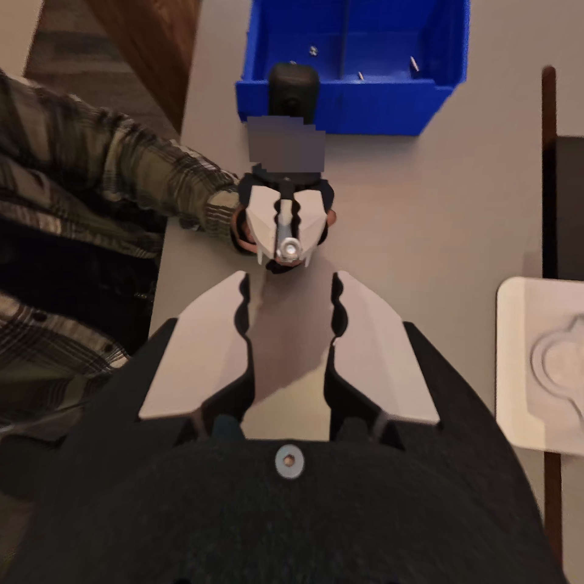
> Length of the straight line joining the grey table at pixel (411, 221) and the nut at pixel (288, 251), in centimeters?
29.8
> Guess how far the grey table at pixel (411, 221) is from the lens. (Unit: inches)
14.9
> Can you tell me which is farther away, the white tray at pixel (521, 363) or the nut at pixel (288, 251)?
white tray
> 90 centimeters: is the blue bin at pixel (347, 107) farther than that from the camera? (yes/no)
no
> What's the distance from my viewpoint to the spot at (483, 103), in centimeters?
38.9
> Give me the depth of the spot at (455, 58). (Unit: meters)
0.306
